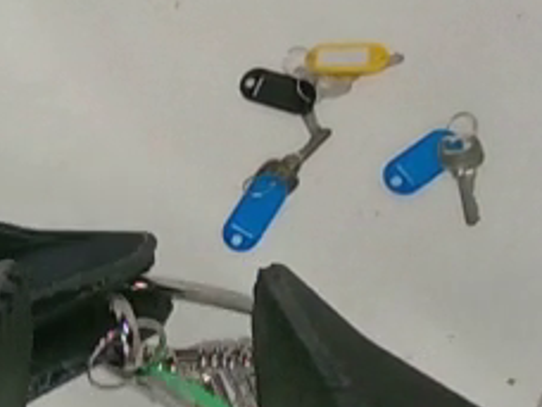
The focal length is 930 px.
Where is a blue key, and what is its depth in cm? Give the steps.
Position in the image: (267, 191)
Endpoints: (232, 249), (275, 177)
Span in pixels = √((275 - 232)² + (249 - 177)²) = 84 px
True span ≈ 4.8 cm
Distance from the camera = focal length × true span / span in pixels = 930 × 4.8 / 84 = 53.1 cm
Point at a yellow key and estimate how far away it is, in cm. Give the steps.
Position in the image: (355, 58)
Endpoints: (305, 59), (402, 59)
Span in pixels = 402 - 305 = 97 px
True span ≈ 5.7 cm
Distance from the camera = focal length × true span / span in pixels = 930 × 5.7 / 97 = 54.6 cm
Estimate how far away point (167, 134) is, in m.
0.568
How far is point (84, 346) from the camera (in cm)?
18.8
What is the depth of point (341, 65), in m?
0.550
